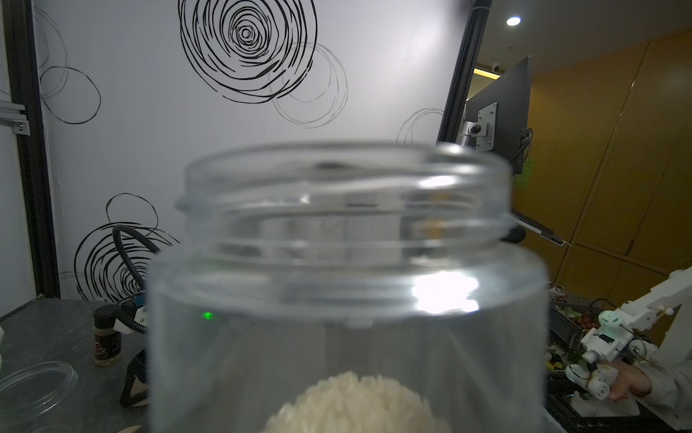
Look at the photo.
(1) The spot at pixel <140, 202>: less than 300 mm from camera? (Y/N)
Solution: N
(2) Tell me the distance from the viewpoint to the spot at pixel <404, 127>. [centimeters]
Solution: The camera is 68.8 cm from the spot at pixel <404, 127>.
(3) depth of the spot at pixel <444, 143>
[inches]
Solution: About 27.5 in.
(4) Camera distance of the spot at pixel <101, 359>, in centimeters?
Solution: It's about 46.3 cm away.
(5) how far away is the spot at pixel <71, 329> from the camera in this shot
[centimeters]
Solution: The depth is 52.9 cm.
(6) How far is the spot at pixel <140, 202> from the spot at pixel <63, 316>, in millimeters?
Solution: I get 288 mm.
